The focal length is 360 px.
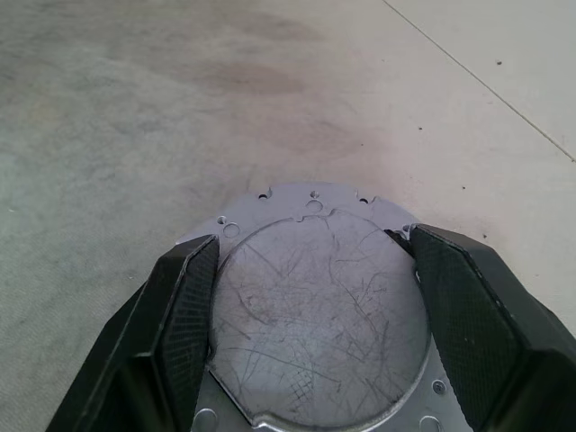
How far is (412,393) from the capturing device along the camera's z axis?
8.0 cm

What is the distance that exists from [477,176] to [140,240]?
0.15 metres

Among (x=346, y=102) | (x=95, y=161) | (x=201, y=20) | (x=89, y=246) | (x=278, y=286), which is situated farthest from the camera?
(x=201, y=20)

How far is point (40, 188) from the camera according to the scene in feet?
0.49

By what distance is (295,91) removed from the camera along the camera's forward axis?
201 millimetres

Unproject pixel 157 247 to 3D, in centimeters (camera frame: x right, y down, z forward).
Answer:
(-4.8, 1.2, 13.5)

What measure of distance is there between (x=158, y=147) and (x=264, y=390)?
12.7 centimetres

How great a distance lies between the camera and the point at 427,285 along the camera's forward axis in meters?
0.09

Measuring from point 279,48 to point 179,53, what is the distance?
0.206 feet

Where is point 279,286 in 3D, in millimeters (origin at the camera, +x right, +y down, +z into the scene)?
(-1, 19, 95)

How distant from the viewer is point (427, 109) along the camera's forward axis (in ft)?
0.64

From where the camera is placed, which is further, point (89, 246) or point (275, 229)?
point (89, 246)

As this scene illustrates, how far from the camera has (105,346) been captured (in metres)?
0.06

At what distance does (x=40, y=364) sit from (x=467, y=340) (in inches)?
4.63

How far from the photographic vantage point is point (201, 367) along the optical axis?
0.256 feet

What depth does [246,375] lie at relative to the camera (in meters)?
0.08

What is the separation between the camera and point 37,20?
0.775 feet

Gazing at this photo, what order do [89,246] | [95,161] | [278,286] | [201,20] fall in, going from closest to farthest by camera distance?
[278,286] → [89,246] → [95,161] → [201,20]

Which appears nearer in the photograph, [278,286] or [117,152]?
[278,286]

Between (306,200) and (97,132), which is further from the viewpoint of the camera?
(97,132)

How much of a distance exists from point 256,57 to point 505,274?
0.20 metres

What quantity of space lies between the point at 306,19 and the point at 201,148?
146mm

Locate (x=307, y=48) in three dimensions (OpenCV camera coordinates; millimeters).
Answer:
(15, -109, 229)
